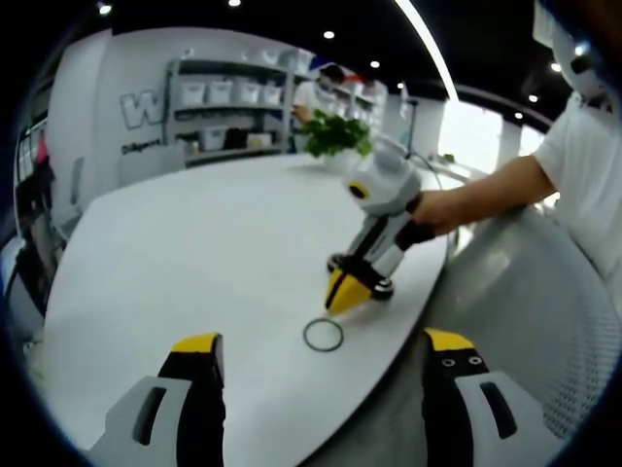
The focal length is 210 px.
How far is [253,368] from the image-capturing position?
169 mm

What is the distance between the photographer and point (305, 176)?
84.4cm

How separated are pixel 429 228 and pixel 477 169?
499.2cm

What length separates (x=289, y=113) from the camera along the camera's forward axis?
218.3cm

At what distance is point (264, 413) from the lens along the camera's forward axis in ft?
0.424

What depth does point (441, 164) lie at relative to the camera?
3283 mm

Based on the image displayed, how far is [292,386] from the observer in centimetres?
15.8

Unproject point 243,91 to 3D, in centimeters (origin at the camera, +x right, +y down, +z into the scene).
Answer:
(-80.3, -159.1, 171.1)

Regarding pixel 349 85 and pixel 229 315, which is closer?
pixel 229 315

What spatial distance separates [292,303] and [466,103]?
5496mm

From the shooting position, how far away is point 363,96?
10.294 feet

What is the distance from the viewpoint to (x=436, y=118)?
12.160ft

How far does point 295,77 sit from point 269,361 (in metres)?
3.008

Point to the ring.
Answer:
(304, 335)

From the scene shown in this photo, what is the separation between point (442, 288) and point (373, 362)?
20.4 centimetres

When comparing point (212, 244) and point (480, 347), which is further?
point (212, 244)

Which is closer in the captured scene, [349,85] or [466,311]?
[466,311]

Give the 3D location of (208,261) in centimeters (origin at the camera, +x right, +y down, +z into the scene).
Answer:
(-17.9, 3.5, 30.5)
